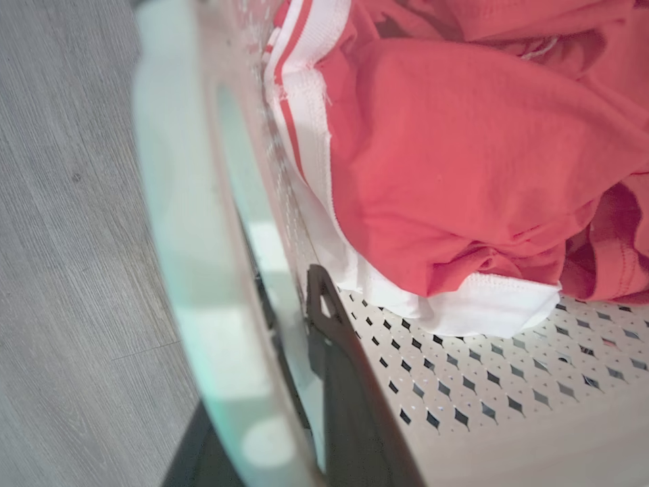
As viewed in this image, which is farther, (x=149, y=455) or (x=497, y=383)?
(x=149, y=455)

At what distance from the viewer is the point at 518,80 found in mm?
127

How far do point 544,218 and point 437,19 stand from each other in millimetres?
98

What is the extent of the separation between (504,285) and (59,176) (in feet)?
1.44

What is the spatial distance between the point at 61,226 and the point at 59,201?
3.0 cm

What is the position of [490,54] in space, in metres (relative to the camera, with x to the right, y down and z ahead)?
(0.063, -0.071, 0.125)

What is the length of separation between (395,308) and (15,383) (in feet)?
1.72

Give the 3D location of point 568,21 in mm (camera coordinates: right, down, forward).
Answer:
(92, -84, 123)

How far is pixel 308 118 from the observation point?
118 millimetres

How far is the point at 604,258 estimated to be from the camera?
0.591 ft

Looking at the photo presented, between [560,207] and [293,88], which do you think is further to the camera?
[560,207]

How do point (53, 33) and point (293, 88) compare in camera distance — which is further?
point (53, 33)

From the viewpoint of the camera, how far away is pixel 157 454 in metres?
0.46

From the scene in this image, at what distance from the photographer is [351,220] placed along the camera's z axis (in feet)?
0.45

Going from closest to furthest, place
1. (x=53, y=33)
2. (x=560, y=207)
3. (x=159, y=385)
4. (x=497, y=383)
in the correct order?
(x=560, y=207) → (x=497, y=383) → (x=53, y=33) → (x=159, y=385)

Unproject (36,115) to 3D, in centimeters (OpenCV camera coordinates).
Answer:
(-31.5, -14.0, 32.9)

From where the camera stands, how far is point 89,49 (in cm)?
32.1

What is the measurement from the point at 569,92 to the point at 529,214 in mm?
51

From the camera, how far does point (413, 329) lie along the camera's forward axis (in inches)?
7.65

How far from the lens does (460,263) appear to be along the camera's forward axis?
0.563ft

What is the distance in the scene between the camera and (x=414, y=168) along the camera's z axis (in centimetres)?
13.6

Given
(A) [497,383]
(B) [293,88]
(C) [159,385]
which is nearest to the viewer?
(B) [293,88]

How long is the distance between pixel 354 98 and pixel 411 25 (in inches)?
1.62
